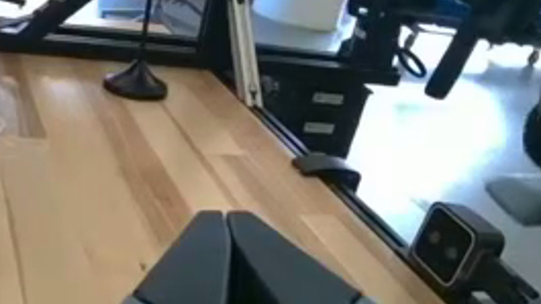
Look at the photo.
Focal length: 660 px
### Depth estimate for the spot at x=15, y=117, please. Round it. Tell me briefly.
The spot at x=15, y=117 sits 56 cm from the camera.

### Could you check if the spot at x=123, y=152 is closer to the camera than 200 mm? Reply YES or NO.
NO.

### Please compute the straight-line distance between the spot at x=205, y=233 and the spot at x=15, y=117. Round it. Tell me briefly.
The estimated distance from the spot at x=15, y=117 to the spot at x=205, y=233 is 51 cm.

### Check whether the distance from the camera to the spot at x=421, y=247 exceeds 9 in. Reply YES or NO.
YES.

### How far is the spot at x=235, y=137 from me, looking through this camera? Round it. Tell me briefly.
The spot at x=235, y=137 is at a depth of 64 cm.

